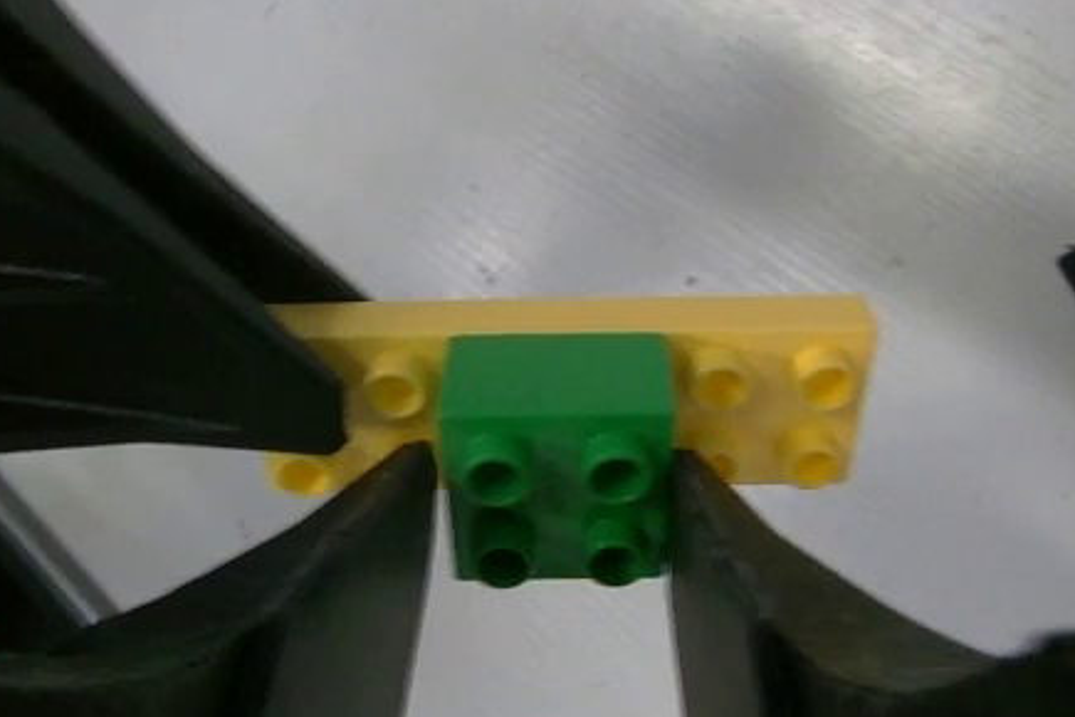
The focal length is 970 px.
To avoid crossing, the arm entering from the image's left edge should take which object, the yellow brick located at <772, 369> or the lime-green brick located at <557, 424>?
The lime-green brick.
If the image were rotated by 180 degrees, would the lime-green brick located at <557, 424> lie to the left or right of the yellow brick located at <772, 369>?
Right.
